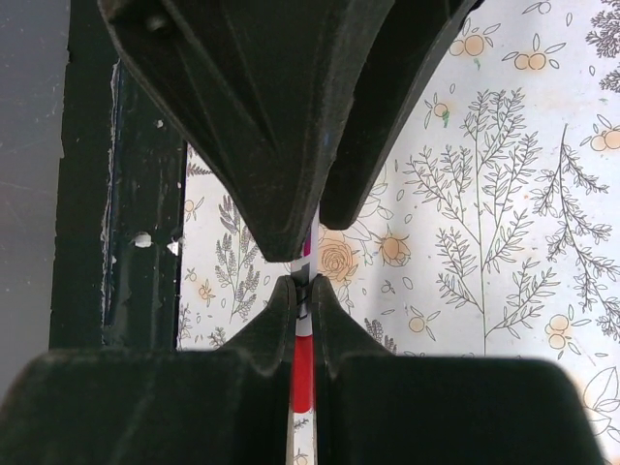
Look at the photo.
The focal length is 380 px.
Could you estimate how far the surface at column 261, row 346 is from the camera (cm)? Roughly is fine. 8 cm
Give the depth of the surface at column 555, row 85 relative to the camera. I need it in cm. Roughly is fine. 22 cm
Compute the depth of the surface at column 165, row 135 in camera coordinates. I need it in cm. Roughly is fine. 29 cm
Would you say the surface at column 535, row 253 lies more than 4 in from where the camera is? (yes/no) Yes
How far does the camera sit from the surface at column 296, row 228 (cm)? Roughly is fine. 11 cm
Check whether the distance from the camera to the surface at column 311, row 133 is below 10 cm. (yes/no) Yes
